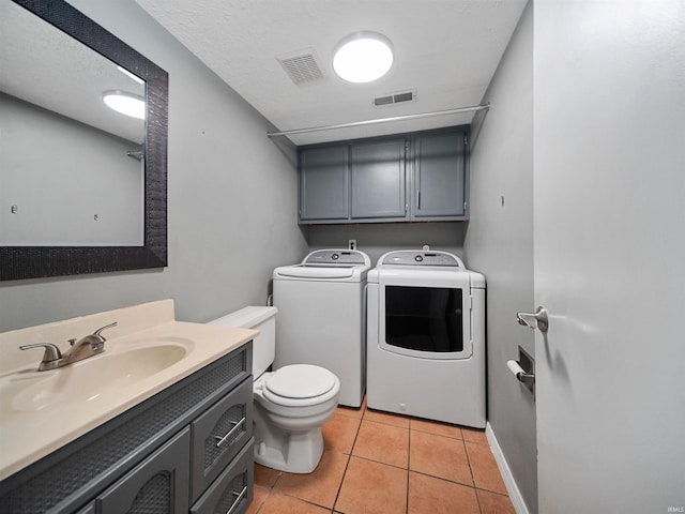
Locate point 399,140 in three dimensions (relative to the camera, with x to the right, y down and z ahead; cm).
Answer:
(55, -111, 228)

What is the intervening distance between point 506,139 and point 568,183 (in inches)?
39.3

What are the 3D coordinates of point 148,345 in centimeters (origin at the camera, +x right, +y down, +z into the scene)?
(-79, 36, 97)

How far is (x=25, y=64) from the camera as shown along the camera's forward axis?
79 cm

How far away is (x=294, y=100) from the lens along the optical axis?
5.80 feet

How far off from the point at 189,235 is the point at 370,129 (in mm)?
1757

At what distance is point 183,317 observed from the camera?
51.4 inches

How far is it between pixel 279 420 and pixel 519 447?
1186 mm

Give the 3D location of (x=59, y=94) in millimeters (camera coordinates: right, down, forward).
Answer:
(-1040, -596, 874)

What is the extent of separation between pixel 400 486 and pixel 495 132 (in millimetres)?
2107

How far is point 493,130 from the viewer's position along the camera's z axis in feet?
4.92

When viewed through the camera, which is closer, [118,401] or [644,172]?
[644,172]

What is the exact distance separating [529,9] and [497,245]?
3.63 feet

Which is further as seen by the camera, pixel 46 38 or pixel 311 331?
pixel 311 331

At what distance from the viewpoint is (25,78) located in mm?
789

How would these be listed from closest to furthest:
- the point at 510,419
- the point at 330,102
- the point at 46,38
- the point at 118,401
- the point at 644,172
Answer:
the point at 644,172
the point at 118,401
the point at 46,38
the point at 510,419
the point at 330,102

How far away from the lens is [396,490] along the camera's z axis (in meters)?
1.24

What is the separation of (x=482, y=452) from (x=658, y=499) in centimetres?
157

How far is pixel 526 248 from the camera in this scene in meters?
1.08

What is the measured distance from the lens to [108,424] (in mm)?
567

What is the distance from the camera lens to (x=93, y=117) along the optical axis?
97cm

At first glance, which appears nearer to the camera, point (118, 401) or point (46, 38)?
point (118, 401)

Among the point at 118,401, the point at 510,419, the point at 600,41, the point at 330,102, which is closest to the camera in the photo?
the point at 600,41
